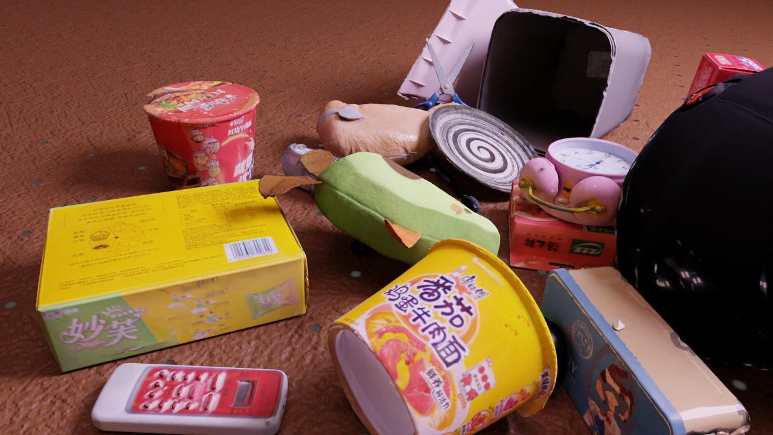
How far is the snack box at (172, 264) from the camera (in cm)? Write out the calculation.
Edges: (36, 304), (299, 242)
Real span ≈ 25.1 cm
Span in pixels = √((299 − 36)² + (304 − 242)²) = 270 px
Focal length ≈ 550 px
Depth = focal length × real span / span in pixels = 550 × 25.1 / 270 = 51.1 cm
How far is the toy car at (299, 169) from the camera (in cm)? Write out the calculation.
Edges: (302, 143), (302, 189)
Real span ≈ 5.7 cm
Span in pixels = 189 − 143 = 46 px
Depth = focal length × real span / span in pixels = 550 × 5.7 / 46 = 68.2 cm
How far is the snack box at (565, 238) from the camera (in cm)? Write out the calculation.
Edges: (509, 227), (615, 227)
Real span ≈ 12.0 cm
Span in pixels = 615 − 509 = 106 px
Depth = focal length × real span / span in pixels = 550 × 12.0 / 106 = 62.3 cm
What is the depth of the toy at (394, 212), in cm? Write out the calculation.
Edges: (287, 148), (498, 252)
Real span ≈ 23.6 cm
Span in pixels = √((498 − 287)² + (252 − 148)²) = 235 px
Depth = focal length × real span / span in pixels = 550 × 23.6 / 235 = 55.2 cm
